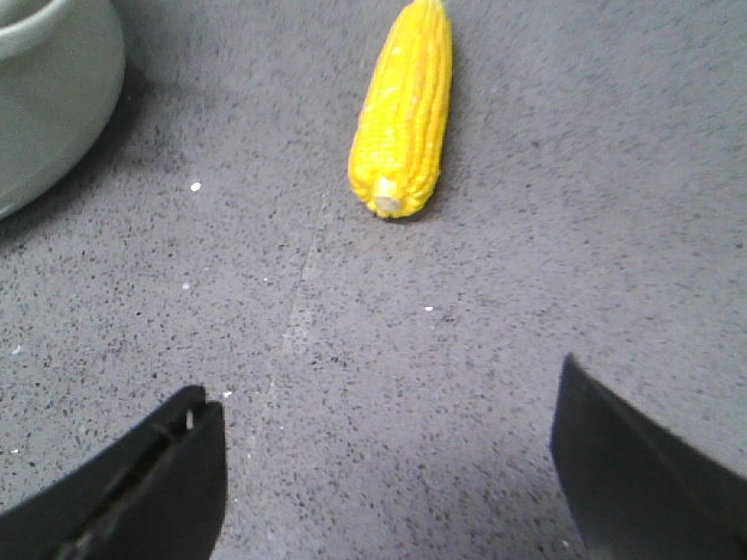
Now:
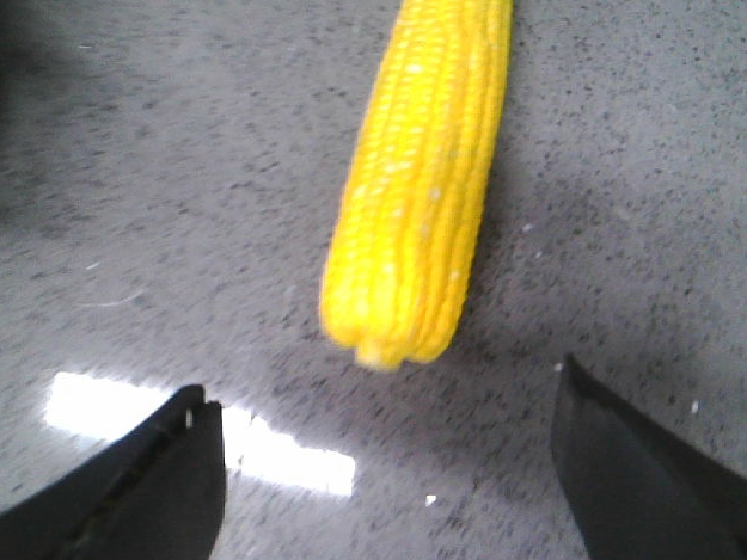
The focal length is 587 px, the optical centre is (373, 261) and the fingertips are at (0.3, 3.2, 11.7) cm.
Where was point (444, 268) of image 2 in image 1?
[423, 138]
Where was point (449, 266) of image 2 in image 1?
[426, 138]
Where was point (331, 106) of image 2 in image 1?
[348, 101]
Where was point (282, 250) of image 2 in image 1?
[320, 173]
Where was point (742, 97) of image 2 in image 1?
[600, 86]
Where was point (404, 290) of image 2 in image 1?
[400, 142]
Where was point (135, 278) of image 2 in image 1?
[224, 192]
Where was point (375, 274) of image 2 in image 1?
[382, 136]
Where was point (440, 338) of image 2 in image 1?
[424, 176]
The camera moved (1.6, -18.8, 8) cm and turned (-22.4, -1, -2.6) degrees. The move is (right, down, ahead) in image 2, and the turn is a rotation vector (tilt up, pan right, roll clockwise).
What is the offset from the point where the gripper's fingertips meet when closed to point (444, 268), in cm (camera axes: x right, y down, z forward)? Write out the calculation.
Match in image 1: (423, 138)
Lens distortion: small
Without the rotation = (423, 138) rotated by (22.4, 1, 2.6) degrees = (456, -136)
Disparity in y = -136 - 268 = -404 px
Pixels from centre = -136 - 261 = -397 px
Depth = (focal length * move down - pixels from centre * move ahead) / disparity = (587 * (-18.8) - (-397) * 8) / (-404) = (-11035.6 - (-3176)) / (-404) = -7859.6 / (-404) = 19.5 cm
Right of the camera = (x - centre x) * depth / focal length = (444 - 373) * 19.5 / 587 = 2.4 cm
Down from the camera = (y - centre y) * depth / focal length = (268 - 261) * 19.5 / 587 = 0.2 cm
From the fingertips = (right, down, depth) - fingertips = (2.4, 0.2, 19.5) - (0.3, 3.2, 11.7) = (2.1, -3.0, 7.8) cm
Is that point where the fingertips would close? no
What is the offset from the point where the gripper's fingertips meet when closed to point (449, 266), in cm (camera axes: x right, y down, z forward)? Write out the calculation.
Match in image 1: (426, 138)
Lens distortion: small
Without the rotation = (426, 138) rotated by (22.4, 1, 2.6) degrees = (460, -135)
Disparity in y = -135 - 266 = -401 px
Pixels from centre = -135 - 261 = -396 px
Depth = (focal length * move down - pixels from centre * move ahead) / disparity = (587 * (-18.8) - (-396) * 8) / (-401) = (-11035.6 - (-3168)) / (-401) = -7867.6 / (-401) = 19.6 cm
Right of the camera = (x - centre x) * depth / focal length = (449 - 373) * 19.6 / 587 = 2.5 cm
Down from the camera = (y - centre y) * depth / focal length = (266 - 261) * 19.6 / 587 = 0.2 cm
From the fingertips = (right, down, depth) - fingertips = (2.5, 0.2, 19.6) - (0.3, 3.2, 11.7) = (2.2, -3.0, 7.9) cm
Is that point where the fingertips would close? no
